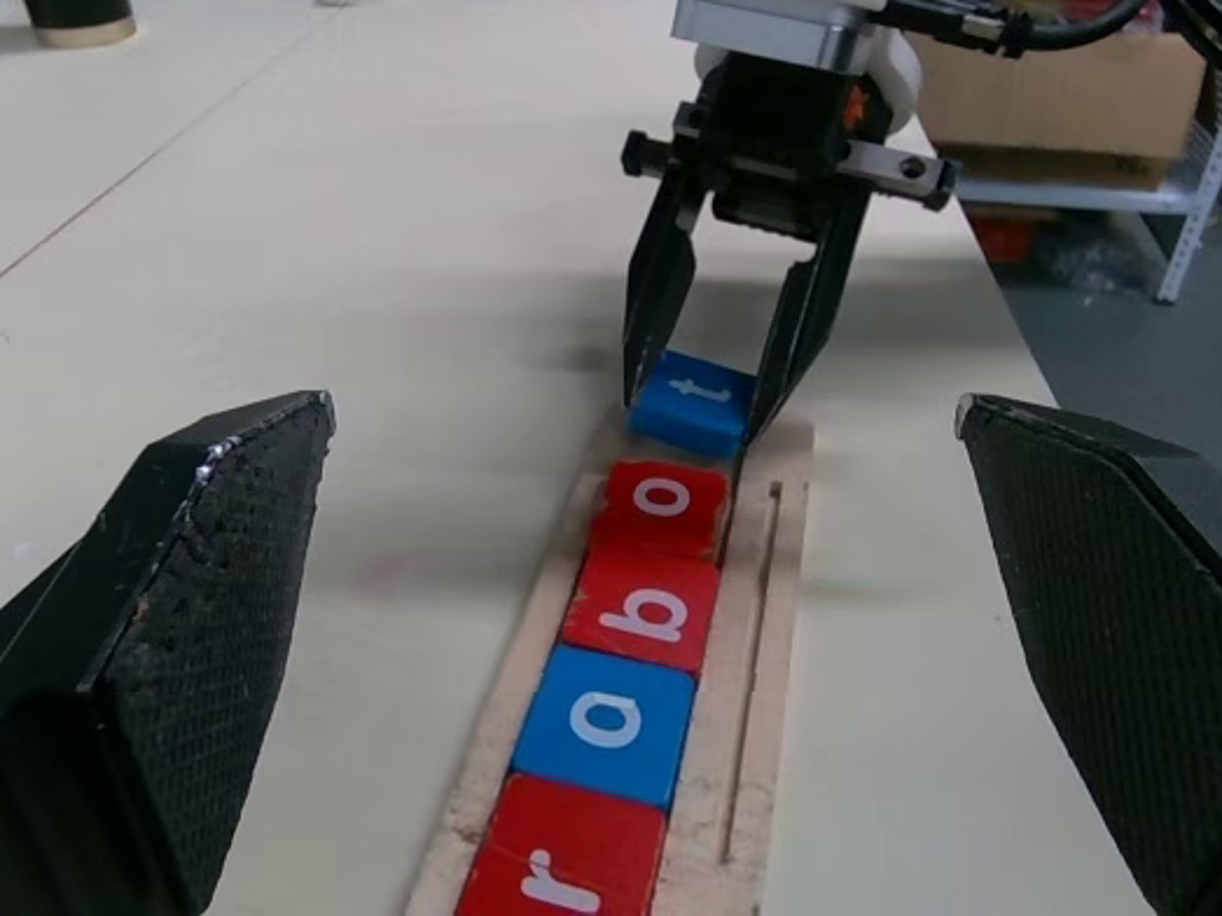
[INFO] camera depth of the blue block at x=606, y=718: 191 millimetres
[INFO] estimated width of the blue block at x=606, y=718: 32 millimetres
